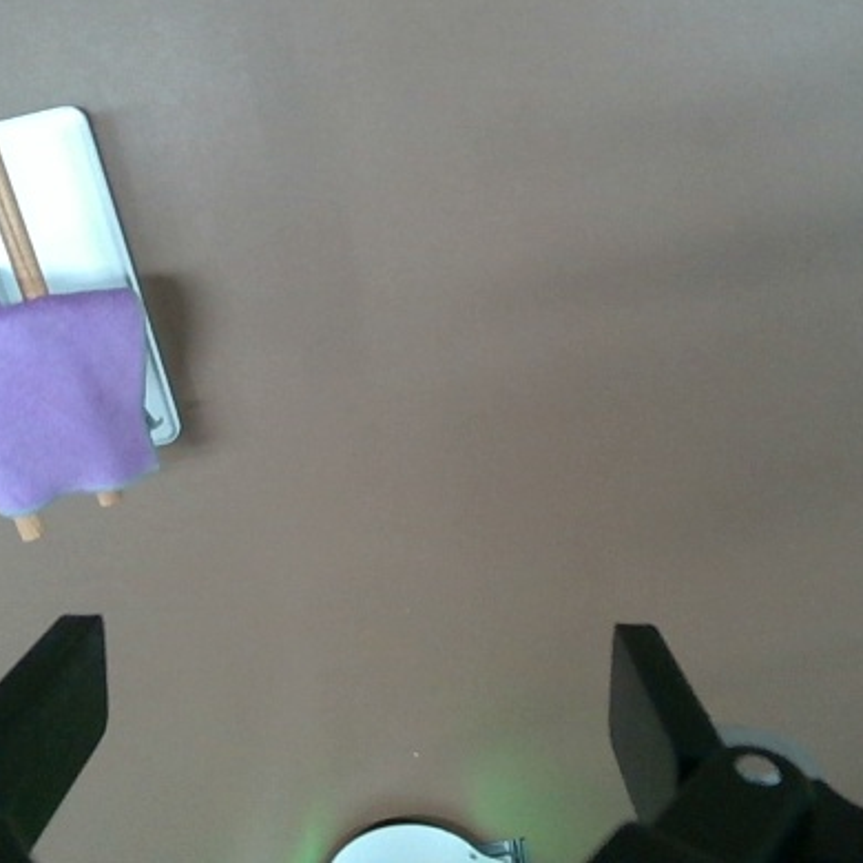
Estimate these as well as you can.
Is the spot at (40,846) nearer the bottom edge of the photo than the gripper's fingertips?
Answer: yes
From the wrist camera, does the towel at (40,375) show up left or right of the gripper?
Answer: left
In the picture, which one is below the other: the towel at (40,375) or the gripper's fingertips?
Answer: the gripper's fingertips
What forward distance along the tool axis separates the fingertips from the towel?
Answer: 32.2 cm
